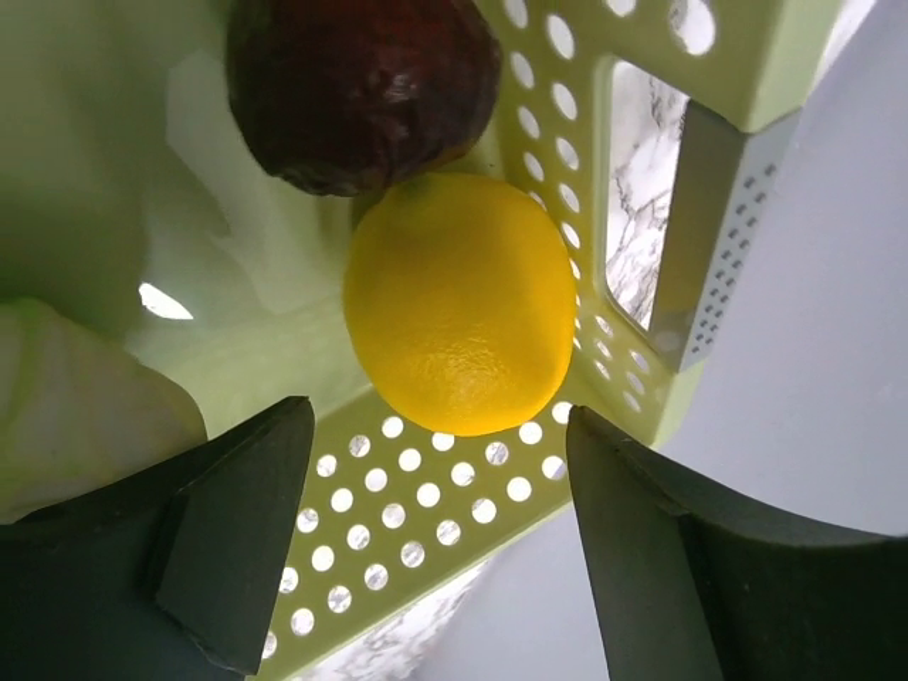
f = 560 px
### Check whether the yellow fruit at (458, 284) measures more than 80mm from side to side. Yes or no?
no

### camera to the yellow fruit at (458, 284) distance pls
131mm

